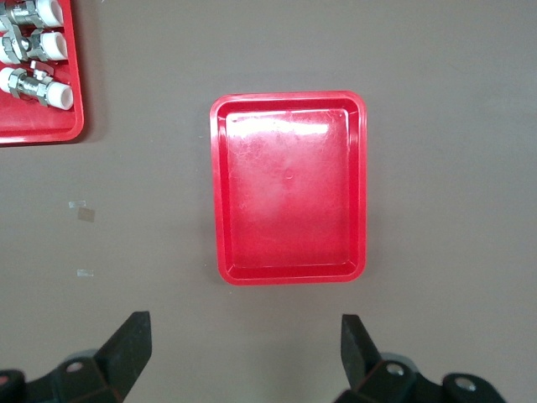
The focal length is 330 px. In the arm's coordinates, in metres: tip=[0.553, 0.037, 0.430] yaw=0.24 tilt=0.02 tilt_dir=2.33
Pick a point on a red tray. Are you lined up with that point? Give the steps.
Red tray: pixel (288, 150)
Where the gripper would land: (264, 212)
Error right in the picture ~ 0.043 m
Error up in the picture ~ 0.110 m
Picture right, in the arm's axes = (cos(yaw), sin(yaw)) = (cos(0.24), sin(0.24)) = (0.971, 0.238)
Picture up, in the arm's axes = (-sin(yaw), cos(yaw)) = (-0.238, 0.971)
Move = error right * picture right + error up * picture up = 0.043 * (0.971, 0.238) + 0.110 * (-0.238, 0.971) = (0.016, 0.117) m
Target = tip + move = (0.553, 0.037) + (0.016, 0.117) = (0.569, 0.154) m
Distance to move = sqrt(0.016**2 + 0.117**2) = 0.118 m
Lined up (within 0.02 m)? 0.118 >= 0.02, so no
